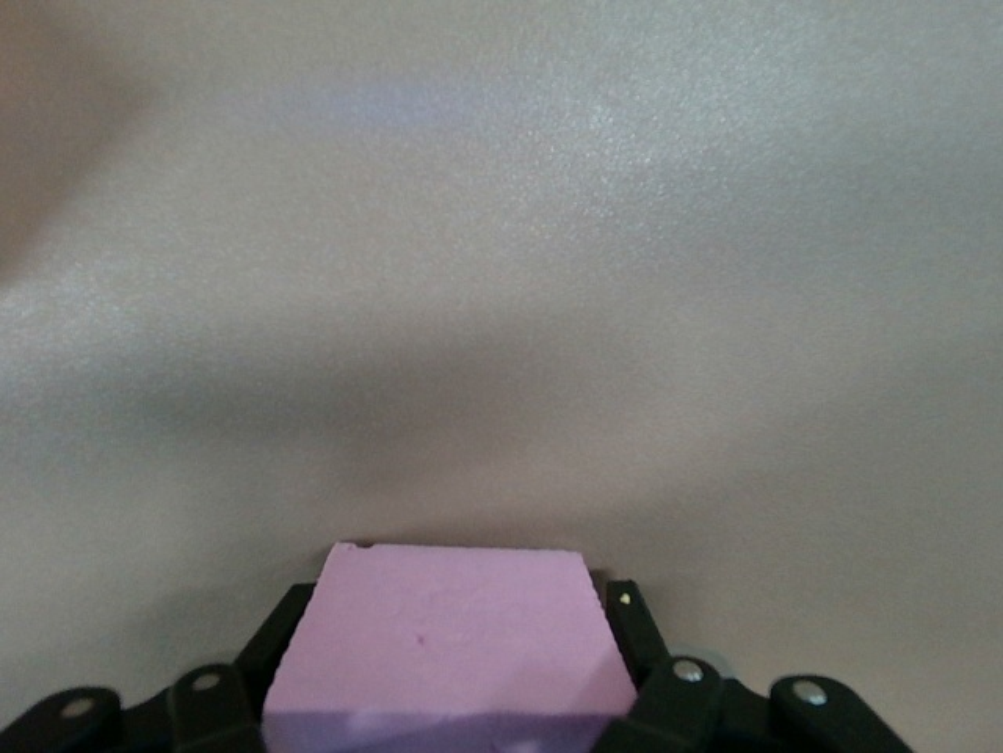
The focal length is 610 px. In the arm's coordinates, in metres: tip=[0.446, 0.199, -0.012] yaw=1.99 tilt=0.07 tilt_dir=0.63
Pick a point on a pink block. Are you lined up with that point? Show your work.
Pink block: pixel (450, 647)
Spot straight below the gripper: (465, 600)
Error right in the image ≈ 0.000 m
Error up in the image ≈ 0.019 m, ignoring height (the point only appears below the landing spot because of the viewpoint)
Image right, in the arm's axes = (cos(yaw), sin(yaw)) = (cos(1.99), sin(1.99)) = (-0.407, 0.913)
Image up, in the arm's axes = (-sin(yaw), cos(yaw)) = (-0.913, -0.407)
Move = error right × image right + error up × image up = 0.000 × (-0.407, 0.913) + 0.019 × (-0.913, -0.407) = (-0.017, -0.008) m
Goal = tip + move = (0.446, 0.199) + (-0.017, -0.008) = (0.429, 0.191) m
Distance to move = √((-0.017)² + (-0.008)²) = 0.019 m
Lined up (within 0.02 m)? 0.019 < 0.02, so yes
